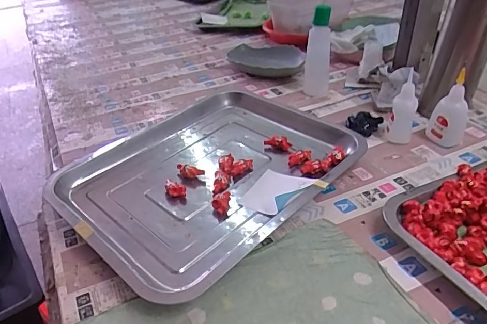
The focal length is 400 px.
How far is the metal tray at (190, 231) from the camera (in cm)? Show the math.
Edges: (142, 299), (344, 126)
True span ≈ 33.6 cm
Span in pixels = sqrt((344 - 142)^2 + (299 - 126)^2) = 266 px
Distance from the camera = focal length * true span / span in pixels = 400 * 33.6 / 266 = 50.5 cm
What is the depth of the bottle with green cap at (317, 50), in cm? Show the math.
Edges: (323, 4), (314, 96)
True span ≈ 14.9 cm
Span in pixels = sqrt((323 - 314)^2 + (96 - 4)^2) = 92 px
Distance from the camera = focal length * true span / span in pixels = 400 * 14.9 / 92 = 64.8 cm
